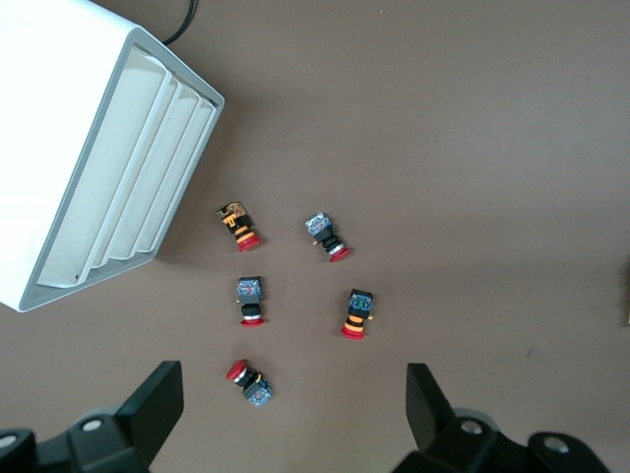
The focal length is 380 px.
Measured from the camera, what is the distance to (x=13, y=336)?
657 millimetres

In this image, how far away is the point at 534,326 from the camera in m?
0.635

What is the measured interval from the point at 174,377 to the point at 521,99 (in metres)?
0.637

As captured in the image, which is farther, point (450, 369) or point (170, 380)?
point (450, 369)

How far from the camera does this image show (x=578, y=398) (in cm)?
65.0

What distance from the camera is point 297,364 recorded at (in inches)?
25.66

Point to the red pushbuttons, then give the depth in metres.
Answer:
[252, 301], 0.614 metres

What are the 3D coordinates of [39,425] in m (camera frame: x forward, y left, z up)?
(0.678, 0.498, -0.330)

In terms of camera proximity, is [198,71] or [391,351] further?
[391,351]

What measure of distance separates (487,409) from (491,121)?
19.00 inches

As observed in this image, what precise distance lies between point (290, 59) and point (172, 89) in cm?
22.8

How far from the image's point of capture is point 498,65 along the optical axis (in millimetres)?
581

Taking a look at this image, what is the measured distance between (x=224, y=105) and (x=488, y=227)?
46.3 cm

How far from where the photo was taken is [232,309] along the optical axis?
2.106ft

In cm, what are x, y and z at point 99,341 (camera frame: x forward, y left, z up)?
(65.5, 37.7, -17.4)

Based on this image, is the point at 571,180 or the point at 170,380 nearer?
the point at 170,380

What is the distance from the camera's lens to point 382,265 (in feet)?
2.054

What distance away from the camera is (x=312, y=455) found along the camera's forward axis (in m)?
0.674
